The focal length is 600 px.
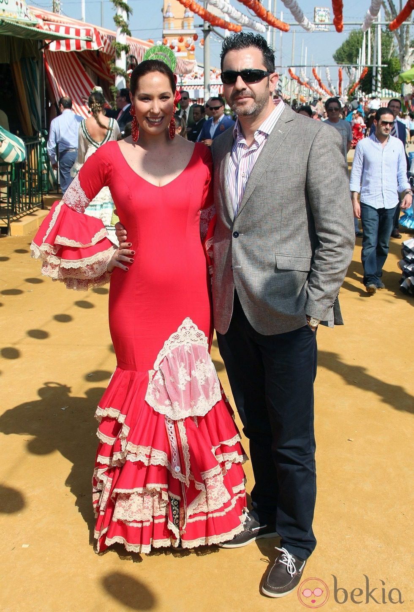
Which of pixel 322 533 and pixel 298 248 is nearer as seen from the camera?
pixel 298 248

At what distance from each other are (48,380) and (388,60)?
2385 inches

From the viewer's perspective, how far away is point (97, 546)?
110 inches

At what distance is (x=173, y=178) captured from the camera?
2.65 meters

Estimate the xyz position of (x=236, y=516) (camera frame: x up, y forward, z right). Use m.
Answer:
(-0.99, 2.84, 0.14)

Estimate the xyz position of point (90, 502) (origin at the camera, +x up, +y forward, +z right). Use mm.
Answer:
(-1033, 3170, -615)

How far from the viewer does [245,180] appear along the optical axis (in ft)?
8.02

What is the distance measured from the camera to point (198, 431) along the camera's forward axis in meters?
2.75

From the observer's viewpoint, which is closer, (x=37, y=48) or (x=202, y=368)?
(x=202, y=368)

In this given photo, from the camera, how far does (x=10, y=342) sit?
5223mm

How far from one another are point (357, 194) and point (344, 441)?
3.87 metres

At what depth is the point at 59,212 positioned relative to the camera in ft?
9.06

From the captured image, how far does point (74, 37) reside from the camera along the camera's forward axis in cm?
1205

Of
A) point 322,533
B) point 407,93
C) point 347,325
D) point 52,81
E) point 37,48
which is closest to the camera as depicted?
point 322,533

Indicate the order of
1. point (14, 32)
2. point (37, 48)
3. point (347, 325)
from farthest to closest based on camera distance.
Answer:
point (37, 48) > point (14, 32) > point (347, 325)

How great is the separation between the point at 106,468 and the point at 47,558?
487 millimetres

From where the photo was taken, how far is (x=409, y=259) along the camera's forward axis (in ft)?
23.0

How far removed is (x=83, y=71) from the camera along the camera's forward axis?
15.9 meters

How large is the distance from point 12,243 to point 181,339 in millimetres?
6725

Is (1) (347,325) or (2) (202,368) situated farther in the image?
(1) (347,325)

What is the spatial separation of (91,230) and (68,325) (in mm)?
3056

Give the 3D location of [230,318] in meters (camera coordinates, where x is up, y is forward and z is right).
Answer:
(-0.05, 2.59, 0.10)

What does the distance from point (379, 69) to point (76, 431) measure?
4934 centimetres
